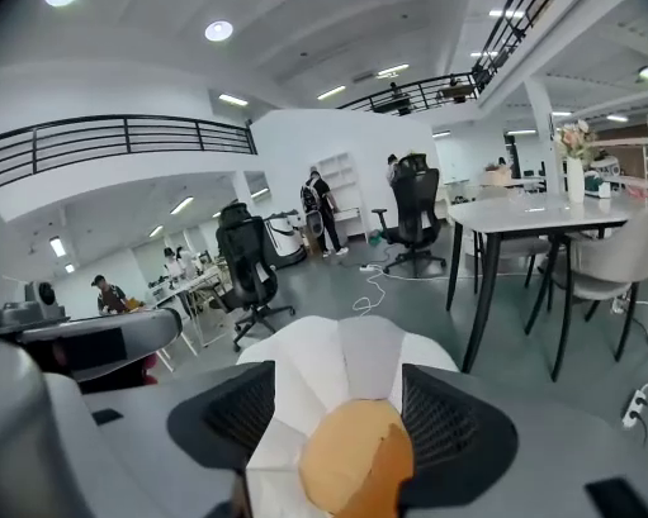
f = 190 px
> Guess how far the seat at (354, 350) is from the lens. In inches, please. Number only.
26
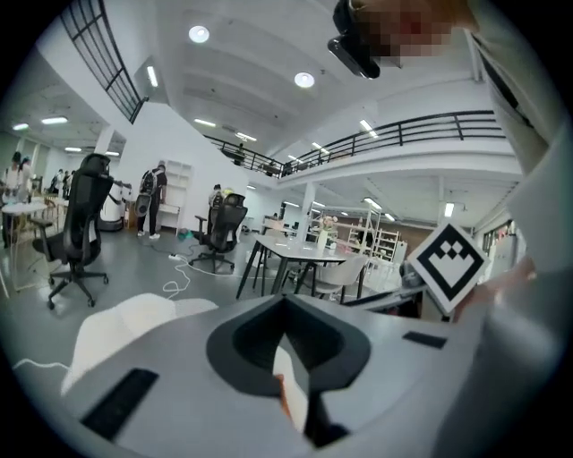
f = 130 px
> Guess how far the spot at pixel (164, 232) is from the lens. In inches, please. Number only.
110
